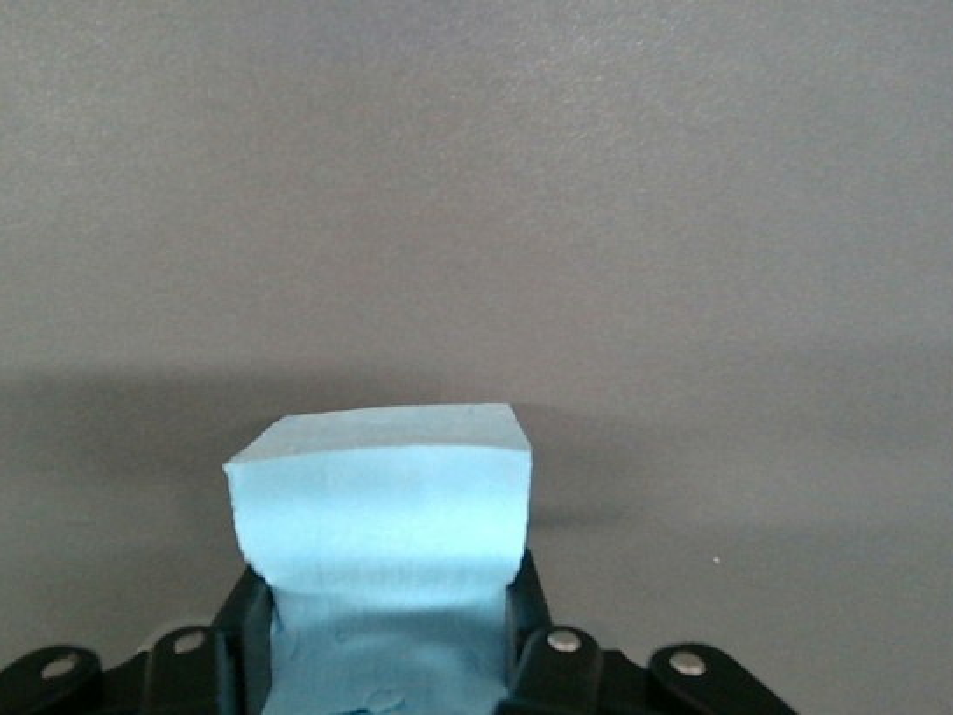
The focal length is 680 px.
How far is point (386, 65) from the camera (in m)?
0.188
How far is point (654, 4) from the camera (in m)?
0.187
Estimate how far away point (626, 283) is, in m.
0.200
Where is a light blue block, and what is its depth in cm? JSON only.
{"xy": [381, 517], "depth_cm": 13.9}
